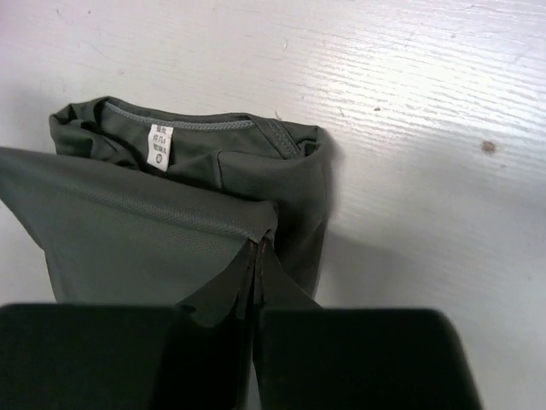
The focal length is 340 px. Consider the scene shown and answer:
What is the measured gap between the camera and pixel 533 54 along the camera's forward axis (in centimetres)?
14.3

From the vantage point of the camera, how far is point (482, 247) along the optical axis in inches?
6.50

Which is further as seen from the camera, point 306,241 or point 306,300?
point 306,241

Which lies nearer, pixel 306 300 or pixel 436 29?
pixel 306 300

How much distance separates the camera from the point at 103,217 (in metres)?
0.209

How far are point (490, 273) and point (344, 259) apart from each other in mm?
74

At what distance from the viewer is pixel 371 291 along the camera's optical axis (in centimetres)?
19.4

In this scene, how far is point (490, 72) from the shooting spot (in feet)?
0.496

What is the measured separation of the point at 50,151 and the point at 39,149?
0.047 ft

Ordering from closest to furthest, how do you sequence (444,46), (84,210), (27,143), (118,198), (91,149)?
(444,46) < (118,198) < (84,210) < (91,149) < (27,143)

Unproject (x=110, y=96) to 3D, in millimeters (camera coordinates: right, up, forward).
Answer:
(-124, 86, 253)

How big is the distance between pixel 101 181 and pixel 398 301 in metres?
0.187

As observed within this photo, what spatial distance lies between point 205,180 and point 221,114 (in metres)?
0.044

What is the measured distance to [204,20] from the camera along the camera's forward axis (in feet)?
0.687

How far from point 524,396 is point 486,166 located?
11.9cm

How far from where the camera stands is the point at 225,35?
0.205m

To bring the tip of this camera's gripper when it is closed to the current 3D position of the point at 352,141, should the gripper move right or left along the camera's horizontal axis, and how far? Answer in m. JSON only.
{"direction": "right", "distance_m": 0.050}

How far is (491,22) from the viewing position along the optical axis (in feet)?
0.484

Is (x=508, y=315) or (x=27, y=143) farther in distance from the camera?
(x=27, y=143)

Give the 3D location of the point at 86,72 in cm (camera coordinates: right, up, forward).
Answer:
(-14.9, 11.0, 26.3)

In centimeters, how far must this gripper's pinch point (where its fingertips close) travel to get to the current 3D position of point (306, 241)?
5.2

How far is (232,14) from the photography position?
0.200 m

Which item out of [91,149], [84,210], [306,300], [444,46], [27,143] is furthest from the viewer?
[27,143]

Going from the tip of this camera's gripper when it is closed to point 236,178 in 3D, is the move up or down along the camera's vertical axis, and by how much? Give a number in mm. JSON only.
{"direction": "up", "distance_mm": 36}

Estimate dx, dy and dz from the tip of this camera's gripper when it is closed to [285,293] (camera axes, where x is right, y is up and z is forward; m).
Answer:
(0.009, -0.005, -0.064)

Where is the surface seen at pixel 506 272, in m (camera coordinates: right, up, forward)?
(0.115, -0.030, 0.163)

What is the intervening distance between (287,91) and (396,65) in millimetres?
61
